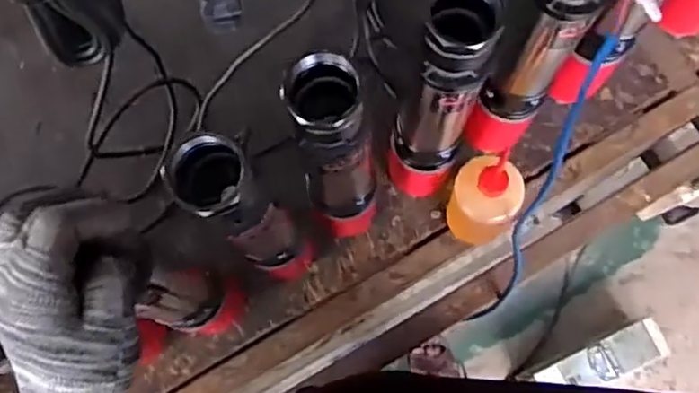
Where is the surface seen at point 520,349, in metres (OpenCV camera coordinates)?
(0.403, 0.360, 1.612)

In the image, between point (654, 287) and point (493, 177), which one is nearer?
point (493, 177)

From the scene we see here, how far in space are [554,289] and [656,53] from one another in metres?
0.835

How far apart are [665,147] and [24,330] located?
101.1 centimetres

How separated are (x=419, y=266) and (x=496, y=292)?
10.3cm

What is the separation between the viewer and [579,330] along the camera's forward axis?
164.3 cm

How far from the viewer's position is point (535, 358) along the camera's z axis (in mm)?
1632

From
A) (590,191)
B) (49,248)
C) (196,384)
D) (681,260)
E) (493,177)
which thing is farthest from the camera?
(681,260)

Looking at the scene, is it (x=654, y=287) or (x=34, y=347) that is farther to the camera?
(x=654, y=287)

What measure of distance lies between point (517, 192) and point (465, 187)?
5.5 centimetres

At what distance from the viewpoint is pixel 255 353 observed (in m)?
0.839

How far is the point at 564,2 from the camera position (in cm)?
52.6

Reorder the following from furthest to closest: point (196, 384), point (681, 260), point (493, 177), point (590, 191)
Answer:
point (681, 260) → point (590, 191) → point (196, 384) → point (493, 177)

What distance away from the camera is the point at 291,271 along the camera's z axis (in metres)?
0.832

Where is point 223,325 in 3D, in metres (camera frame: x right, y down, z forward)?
(-0.158, 0.162, 0.859)

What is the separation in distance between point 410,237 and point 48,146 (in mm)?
490

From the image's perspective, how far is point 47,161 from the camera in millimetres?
898

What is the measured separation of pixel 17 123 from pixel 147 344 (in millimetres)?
346

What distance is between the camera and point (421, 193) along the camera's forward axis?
850mm

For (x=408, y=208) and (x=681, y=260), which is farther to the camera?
(x=681, y=260)

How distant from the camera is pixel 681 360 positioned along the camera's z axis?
5.135 feet

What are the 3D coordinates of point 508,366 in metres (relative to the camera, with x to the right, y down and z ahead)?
(0.369, 0.396, 1.595)

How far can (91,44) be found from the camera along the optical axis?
0.561 metres
